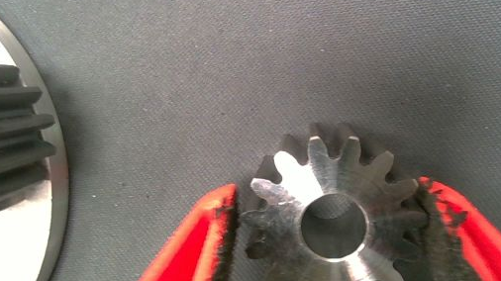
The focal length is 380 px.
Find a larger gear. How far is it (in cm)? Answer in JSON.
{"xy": [337, 258], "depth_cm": 8.4}
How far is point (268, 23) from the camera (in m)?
0.11
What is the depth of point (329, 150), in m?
0.09
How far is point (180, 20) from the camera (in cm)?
10.8
